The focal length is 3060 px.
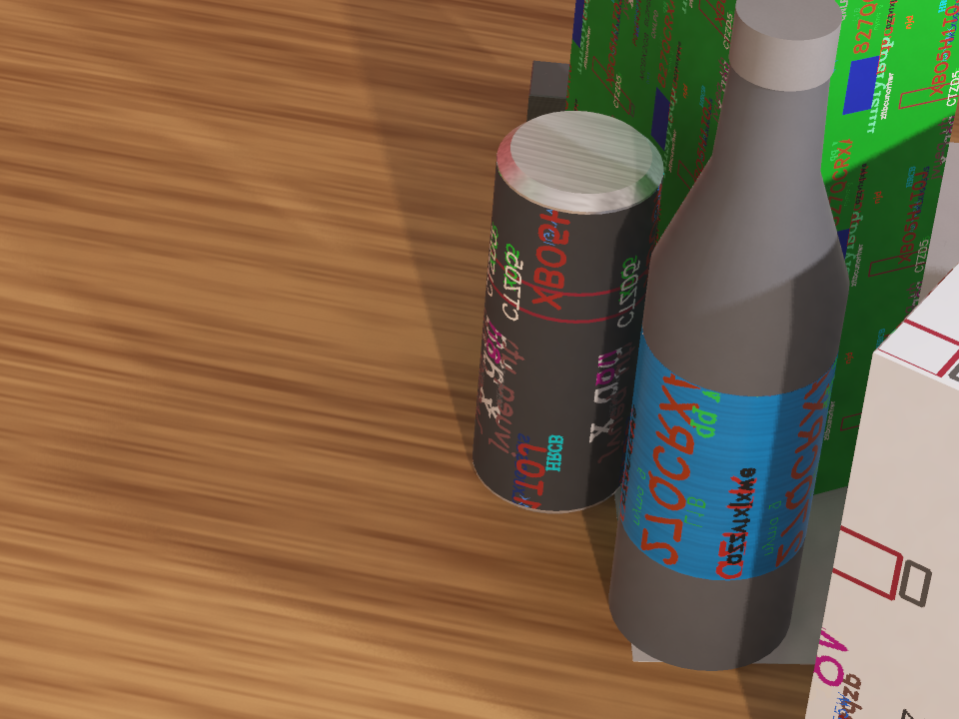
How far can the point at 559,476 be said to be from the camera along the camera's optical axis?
3.340 feet

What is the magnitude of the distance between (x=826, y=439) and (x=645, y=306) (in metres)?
0.136

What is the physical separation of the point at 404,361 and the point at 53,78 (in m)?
0.219

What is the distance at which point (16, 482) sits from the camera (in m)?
1.030

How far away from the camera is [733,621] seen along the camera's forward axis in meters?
0.968

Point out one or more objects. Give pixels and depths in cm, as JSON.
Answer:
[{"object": "bottle", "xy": [736, 362], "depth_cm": 90.0}]

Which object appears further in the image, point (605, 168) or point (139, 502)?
point (139, 502)

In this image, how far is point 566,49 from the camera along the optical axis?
1.254 meters

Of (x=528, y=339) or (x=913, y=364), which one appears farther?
(x=528, y=339)

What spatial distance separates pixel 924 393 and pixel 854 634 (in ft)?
0.304

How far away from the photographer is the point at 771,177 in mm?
875

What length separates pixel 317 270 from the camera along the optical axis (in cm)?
113.0

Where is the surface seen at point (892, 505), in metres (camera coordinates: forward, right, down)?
(0.835, 0.113, 0.040)

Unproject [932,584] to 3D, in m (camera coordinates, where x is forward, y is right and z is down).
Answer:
(0.842, 0.124, 0.062)

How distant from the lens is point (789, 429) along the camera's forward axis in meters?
0.921

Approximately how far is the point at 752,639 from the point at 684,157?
0.538 ft

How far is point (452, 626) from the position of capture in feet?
3.246
